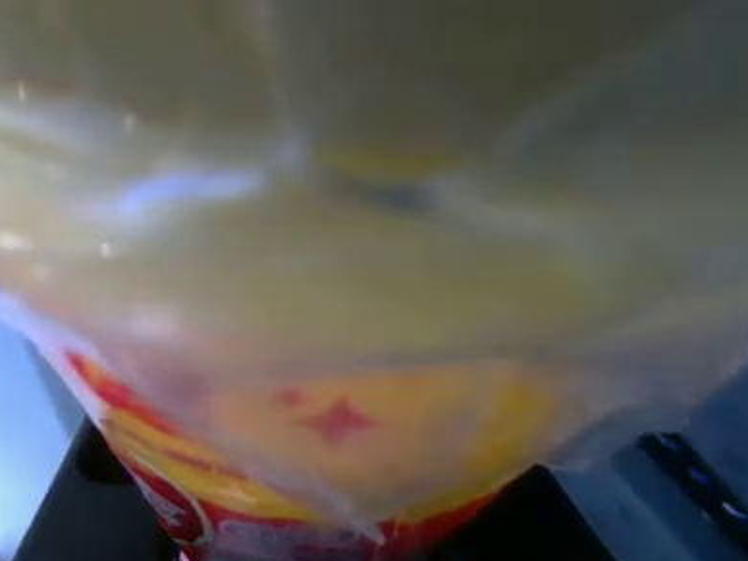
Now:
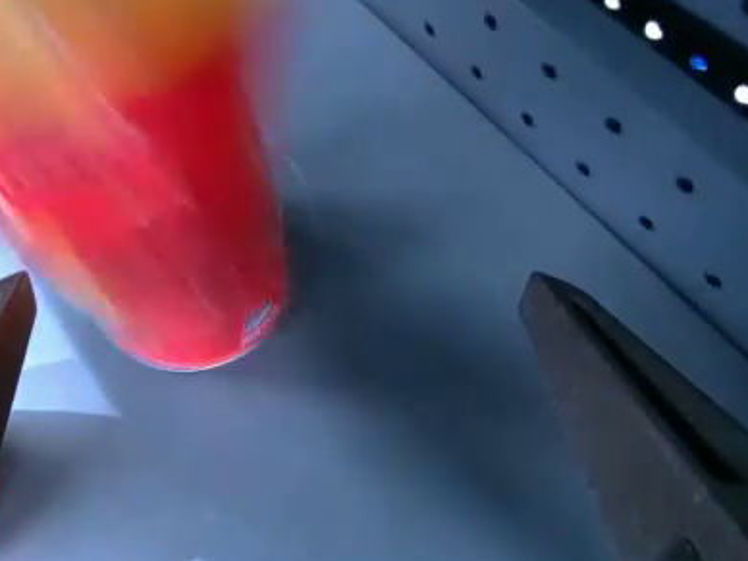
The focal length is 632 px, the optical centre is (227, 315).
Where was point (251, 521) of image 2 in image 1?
out of view
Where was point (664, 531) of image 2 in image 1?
on the gripper
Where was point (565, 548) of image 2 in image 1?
out of view
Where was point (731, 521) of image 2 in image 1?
on the gripper
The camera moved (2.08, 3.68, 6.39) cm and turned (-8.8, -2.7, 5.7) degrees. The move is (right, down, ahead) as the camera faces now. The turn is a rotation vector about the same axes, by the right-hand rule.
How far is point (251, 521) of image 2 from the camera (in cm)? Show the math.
Match in image 1: out of view, so can't triangulate
Depth by eye ≈ 19.8 cm
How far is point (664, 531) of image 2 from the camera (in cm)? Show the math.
Match in image 1: it moves with the camera, so can't triangulate
Depth by eye ≈ 8.2 cm
